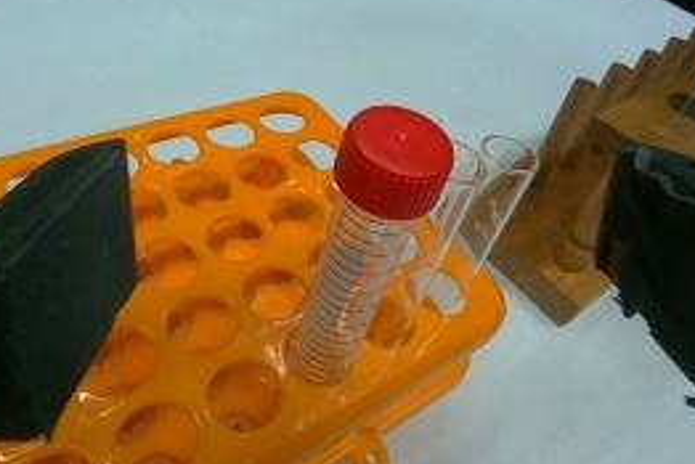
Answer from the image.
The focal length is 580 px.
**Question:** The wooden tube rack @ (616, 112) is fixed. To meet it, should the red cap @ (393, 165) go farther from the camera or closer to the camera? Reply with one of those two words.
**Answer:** Farther.

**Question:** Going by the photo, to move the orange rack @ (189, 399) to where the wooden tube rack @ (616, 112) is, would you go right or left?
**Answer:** Right.

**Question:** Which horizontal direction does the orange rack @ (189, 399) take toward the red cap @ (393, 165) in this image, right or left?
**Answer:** Right.

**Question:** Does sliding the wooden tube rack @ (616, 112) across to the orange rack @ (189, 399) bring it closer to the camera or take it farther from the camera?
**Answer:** Closer.

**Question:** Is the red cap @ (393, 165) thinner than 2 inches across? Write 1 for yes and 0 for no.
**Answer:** 1

